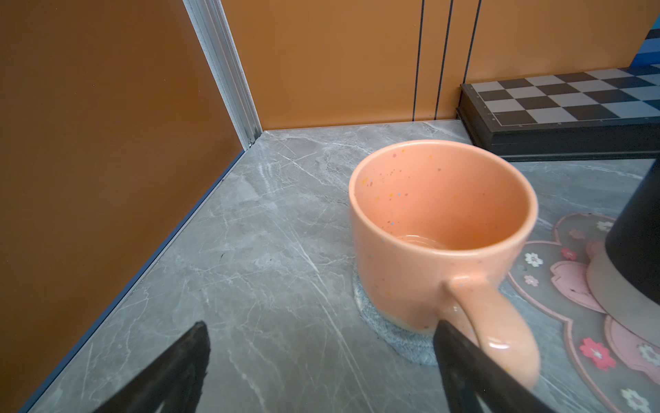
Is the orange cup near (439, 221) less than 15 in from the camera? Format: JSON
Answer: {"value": true}
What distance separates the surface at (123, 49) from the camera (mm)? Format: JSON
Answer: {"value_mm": 291}
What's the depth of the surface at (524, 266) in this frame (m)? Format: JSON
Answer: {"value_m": 0.186}
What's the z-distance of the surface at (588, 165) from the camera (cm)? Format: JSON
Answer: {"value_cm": 25.2}
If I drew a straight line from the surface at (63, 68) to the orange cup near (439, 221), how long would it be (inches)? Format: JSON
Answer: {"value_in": 15.5}
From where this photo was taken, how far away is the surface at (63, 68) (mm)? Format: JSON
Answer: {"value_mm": 240}
